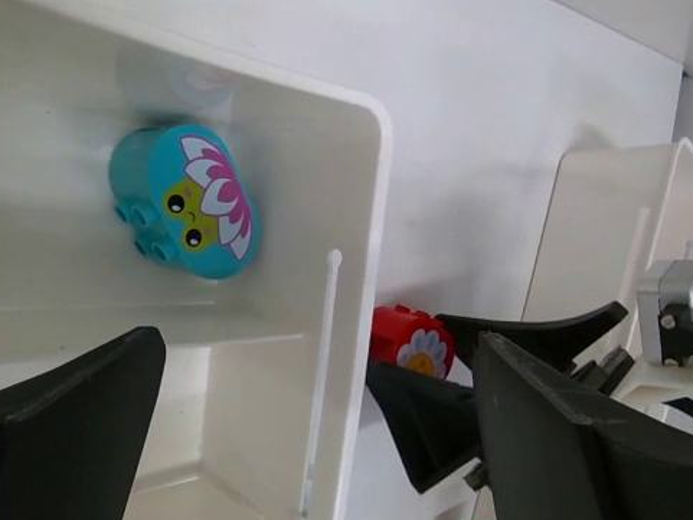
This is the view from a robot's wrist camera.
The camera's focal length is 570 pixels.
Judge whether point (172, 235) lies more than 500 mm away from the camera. no
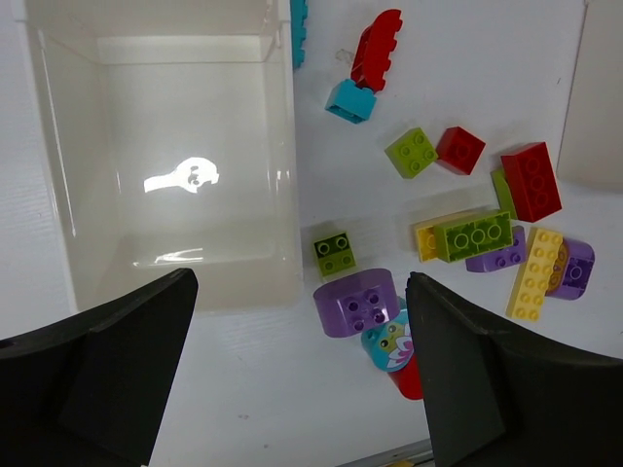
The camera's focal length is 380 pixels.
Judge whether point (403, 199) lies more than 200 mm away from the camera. yes
